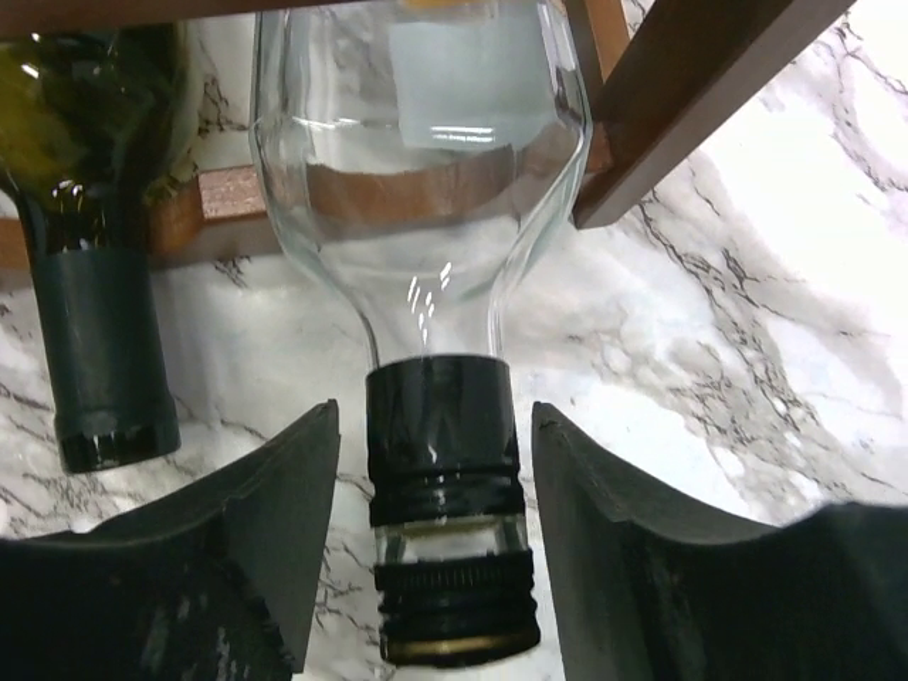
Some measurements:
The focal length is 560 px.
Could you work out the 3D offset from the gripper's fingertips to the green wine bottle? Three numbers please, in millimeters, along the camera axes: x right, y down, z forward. [-88, -80, -5]
